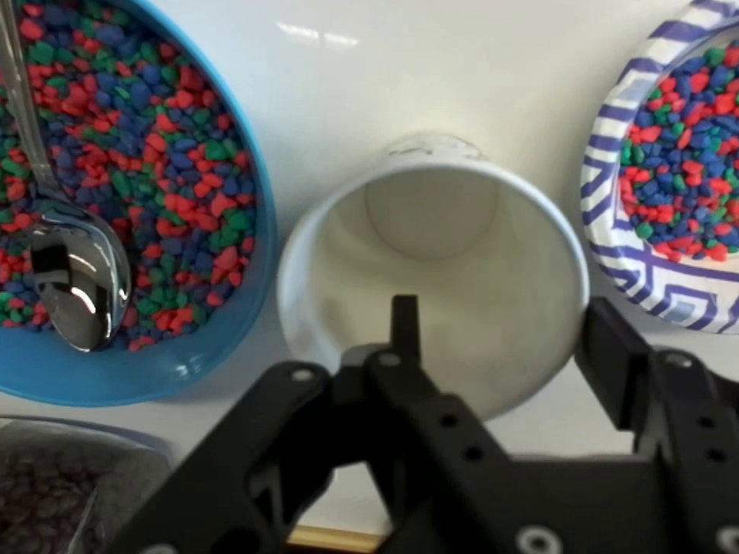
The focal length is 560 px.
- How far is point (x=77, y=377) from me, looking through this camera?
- Approx. 256 millimetres.
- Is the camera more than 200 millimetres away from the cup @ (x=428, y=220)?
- Yes.
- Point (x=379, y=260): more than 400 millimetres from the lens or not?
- No.
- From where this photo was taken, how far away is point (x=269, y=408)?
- Approx. 110 millimetres.
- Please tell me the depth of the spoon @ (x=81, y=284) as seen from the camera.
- Approx. 240 millimetres.
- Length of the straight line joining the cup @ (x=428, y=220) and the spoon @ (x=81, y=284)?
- Approx. 151 millimetres.
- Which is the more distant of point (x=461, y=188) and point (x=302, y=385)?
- Point (x=461, y=188).
